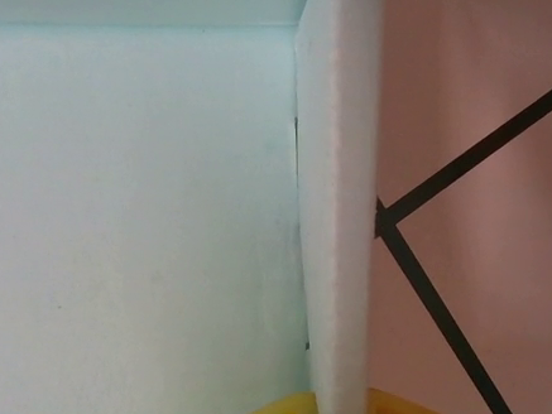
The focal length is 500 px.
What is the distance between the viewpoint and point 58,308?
0.096m

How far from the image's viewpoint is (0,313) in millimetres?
95

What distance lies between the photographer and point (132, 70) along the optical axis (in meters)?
0.093

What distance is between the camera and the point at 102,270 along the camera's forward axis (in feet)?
0.315

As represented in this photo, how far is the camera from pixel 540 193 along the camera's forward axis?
0.350 ft

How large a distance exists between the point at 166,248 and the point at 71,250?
17 mm

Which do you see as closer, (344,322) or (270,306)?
(344,322)

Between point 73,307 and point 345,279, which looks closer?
point 345,279

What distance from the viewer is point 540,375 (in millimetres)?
111

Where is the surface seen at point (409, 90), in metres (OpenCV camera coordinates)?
(0.027, -0.024, 0.100)

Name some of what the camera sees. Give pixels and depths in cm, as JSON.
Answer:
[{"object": "thin card wall", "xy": [341, 179], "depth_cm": 6.0}]

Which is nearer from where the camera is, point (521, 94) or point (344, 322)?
point (344, 322)

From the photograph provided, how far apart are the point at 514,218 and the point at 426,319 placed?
30mm

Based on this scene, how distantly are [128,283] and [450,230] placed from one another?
0.066 metres

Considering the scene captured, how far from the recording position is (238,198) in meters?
0.097

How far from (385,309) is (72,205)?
6.5 cm

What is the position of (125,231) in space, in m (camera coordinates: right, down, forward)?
(-0.028, 0.005, 0.096)

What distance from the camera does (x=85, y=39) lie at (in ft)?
0.302
